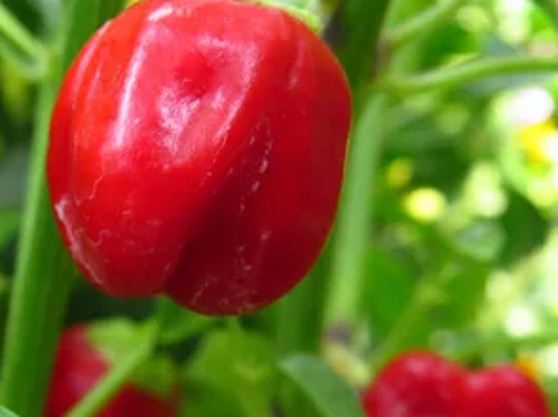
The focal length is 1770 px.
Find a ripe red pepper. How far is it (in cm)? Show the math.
Position in the image: (198, 152)
Endpoints: (164, 292), (240, 0)
Span in the image = √((240 - 164)² + (292 - 0)²) = 302 px
Actual span ≈ 3.6 cm
Depth = focal length · actual span / span in the image = 1770 · 3.6 / 302 = 21.1 cm
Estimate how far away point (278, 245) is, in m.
0.211
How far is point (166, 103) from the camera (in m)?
0.206
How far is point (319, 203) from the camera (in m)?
0.211
